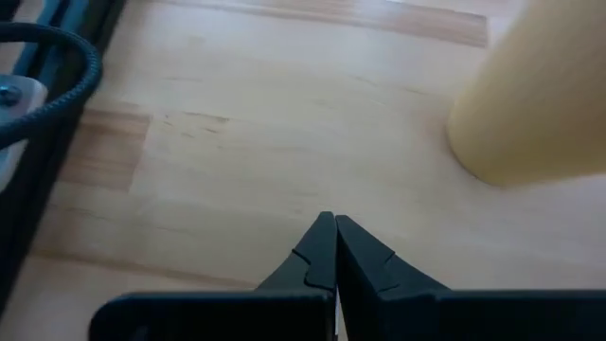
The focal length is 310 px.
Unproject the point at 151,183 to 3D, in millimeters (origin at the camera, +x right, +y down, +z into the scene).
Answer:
(-71, 5, 140)

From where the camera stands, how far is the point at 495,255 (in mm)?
134

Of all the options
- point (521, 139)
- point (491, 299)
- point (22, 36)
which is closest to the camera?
point (491, 299)

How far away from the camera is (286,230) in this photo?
13.6 cm

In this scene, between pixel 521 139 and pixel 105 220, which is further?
pixel 105 220

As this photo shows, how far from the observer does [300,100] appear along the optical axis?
153mm

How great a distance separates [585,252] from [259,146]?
6.08 inches

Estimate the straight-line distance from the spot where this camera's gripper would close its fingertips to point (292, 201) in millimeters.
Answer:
34

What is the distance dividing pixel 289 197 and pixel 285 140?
2.8 cm

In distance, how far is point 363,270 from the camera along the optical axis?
68 mm

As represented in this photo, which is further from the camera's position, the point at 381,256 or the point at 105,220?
the point at 105,220

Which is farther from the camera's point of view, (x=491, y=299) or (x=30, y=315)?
(x=30, y=315)

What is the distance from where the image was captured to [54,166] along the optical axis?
0.136m

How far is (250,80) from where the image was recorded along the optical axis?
15.6 cm

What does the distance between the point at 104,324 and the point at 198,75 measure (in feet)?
0.464

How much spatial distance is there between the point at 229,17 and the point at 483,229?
0.546ft

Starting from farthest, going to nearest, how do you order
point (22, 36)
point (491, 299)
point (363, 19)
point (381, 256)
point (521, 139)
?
point (363, 19), point (22, 36), point (521, 139), point (381, 256), point (491, 299)

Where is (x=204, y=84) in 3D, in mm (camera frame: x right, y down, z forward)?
(-51, -45, 155)

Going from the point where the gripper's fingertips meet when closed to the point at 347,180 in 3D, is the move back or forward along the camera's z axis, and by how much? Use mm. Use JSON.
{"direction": "forward", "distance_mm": 33}

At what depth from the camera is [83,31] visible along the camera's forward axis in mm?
150

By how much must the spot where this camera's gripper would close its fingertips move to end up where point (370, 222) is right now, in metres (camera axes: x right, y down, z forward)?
(0.019, 0.003, 0.028)

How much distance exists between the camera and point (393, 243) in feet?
0.442

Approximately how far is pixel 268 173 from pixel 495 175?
10.2cm

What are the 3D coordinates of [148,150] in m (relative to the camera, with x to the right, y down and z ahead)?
(-0.075, -0.011, 0.145)

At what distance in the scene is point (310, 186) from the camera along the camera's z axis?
0.141 metres

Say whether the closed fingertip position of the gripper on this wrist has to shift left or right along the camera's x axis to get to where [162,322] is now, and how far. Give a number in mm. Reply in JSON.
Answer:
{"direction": "left", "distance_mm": 27}

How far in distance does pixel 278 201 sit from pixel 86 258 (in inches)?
3.39
